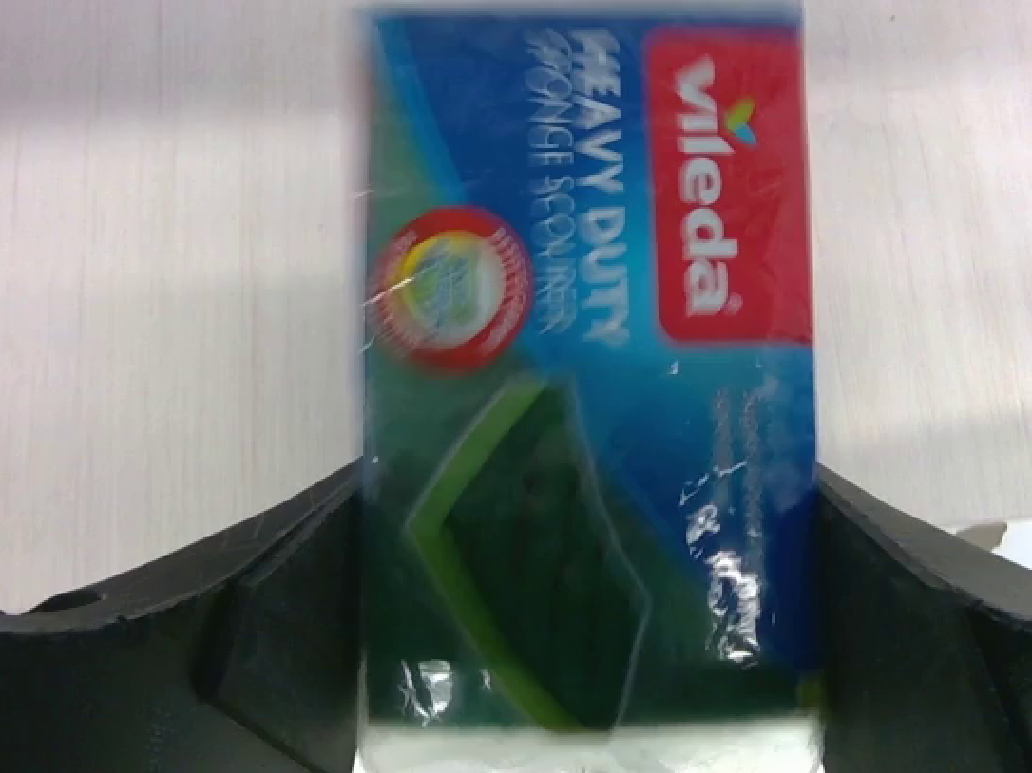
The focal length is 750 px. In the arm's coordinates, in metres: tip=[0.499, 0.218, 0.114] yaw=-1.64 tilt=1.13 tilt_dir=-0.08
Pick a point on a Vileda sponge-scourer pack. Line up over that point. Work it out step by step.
Vileda sponge-scourer pack: at (590, 454)
Spot straight below the gripper: (584, 466)
Offset right in the picture ≈ 0.000 m
Offset up in the picture ≈ -0.004 m
Picture right, in the arm's axes = (cos(yaw), sin(yaw)) = (cos(-1.64), sin(-1.64)) = (-0.069, -0.998)
Picture up, in the arm's axes = (-sin(yaw), cos(yaw)) = (0.998, -0.069)
Move = offset right × picture right + offset up × picture up = 0.000 × (-0.069, -0.998) + (-0.004) × (0.998, -0.069) = (-0.004, 0.000) m
New position = tip + move = (0.499, 0.218) + (-0.004, 0.000) = (0.495, 0.218) m
Length of the move = √((-0.004)² + 0.000²) = 0.004 m
Lined up before moving (within 0.02 m)? 0.004 < 0.02, so yes
